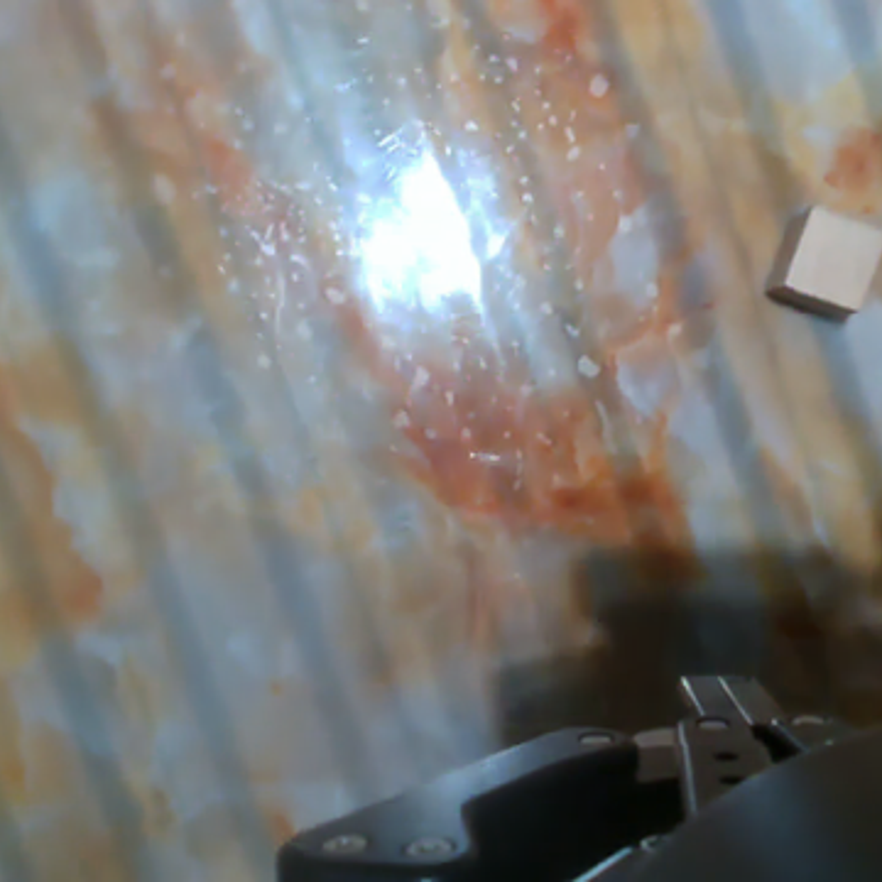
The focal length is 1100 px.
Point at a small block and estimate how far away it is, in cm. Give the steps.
Position in the image: (831, 246)
Edges: (809, 309), (844, 215)
Size in pixels = sqrt((844 - 809)^2 + (309 - 215)^2) = 100 px
True size: about 3.5 cm
Distance = focal length * true size / size in pixels = 1100 * 3.5 / 100 = 38.5 cm
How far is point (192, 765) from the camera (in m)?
0.428
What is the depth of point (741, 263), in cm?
42.4
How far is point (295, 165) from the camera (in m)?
0.415
